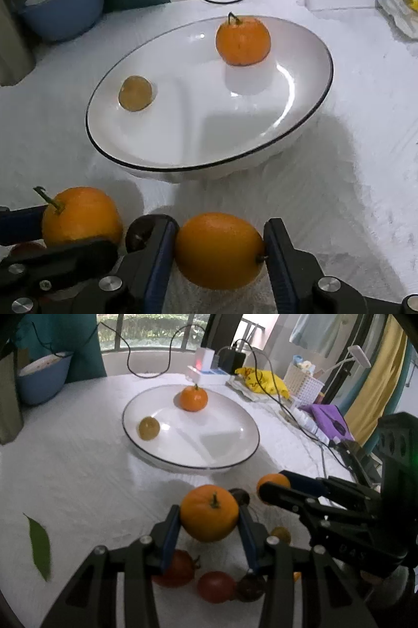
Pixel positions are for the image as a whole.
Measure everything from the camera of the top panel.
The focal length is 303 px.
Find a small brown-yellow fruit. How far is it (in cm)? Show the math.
Pixel: (135, 92)
Opposite edges: (130, 111), (143, 77)
Span in the image = sqrt((143 - 130)^2 + (111 - 77)^2) = 36 px
Actual span ≈ 2.8 cm
Distance from the camera = focal length * actual span / span in the image = 303 * 2.8 / 36 = 23.6 cm
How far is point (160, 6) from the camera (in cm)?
41.3
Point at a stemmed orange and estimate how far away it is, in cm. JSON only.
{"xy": [243, 42], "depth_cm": 22.1}
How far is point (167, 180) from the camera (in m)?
0.160
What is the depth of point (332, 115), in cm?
18.7
